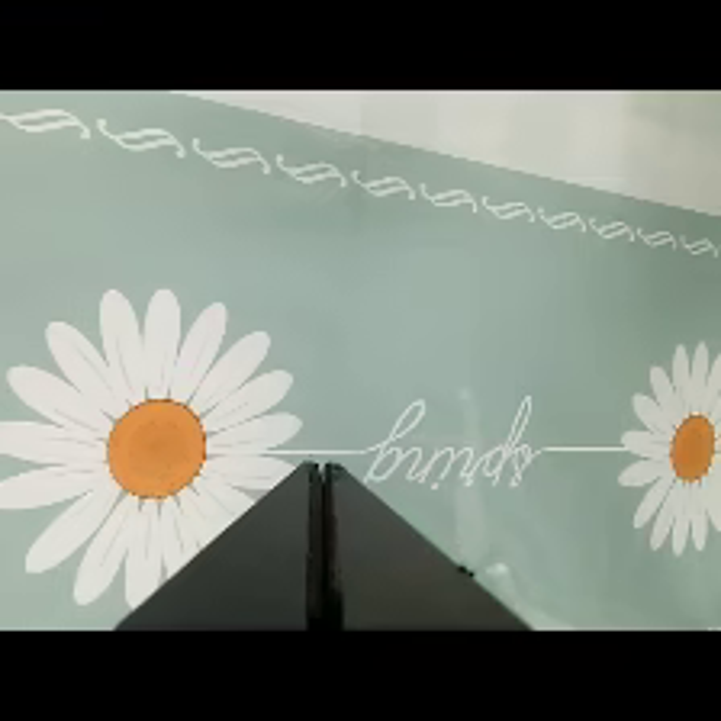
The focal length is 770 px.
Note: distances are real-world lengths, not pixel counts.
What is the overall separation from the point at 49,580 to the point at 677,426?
0.335 m

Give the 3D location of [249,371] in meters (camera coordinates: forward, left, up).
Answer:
(0.305, 0.034, 0.000)

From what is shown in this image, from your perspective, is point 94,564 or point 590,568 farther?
point 590,568

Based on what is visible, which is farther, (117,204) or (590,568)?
(590,568)

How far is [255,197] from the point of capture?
301 millimetres

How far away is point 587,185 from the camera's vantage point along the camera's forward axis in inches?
15.12

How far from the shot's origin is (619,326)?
0.403 metres

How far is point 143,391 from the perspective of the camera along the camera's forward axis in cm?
28.5

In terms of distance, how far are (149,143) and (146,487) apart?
12.6 cm

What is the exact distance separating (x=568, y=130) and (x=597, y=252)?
6.2 centimetres

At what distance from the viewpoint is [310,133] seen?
310 millimetres

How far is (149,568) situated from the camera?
11.42 inches

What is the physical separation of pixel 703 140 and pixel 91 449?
0.357 metres

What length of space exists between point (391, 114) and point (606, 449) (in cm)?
20.7

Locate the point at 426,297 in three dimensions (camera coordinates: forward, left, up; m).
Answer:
(0.343, -0.040, 0.033)

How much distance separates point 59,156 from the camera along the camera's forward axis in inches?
10.43

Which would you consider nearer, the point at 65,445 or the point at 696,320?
the point at 65,445

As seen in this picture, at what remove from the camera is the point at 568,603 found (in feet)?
1.315

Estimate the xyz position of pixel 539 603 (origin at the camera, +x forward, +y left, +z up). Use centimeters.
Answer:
(39.1, -10.3, -11.7)

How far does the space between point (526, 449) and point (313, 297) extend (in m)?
0.138

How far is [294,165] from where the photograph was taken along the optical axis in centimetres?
30.7
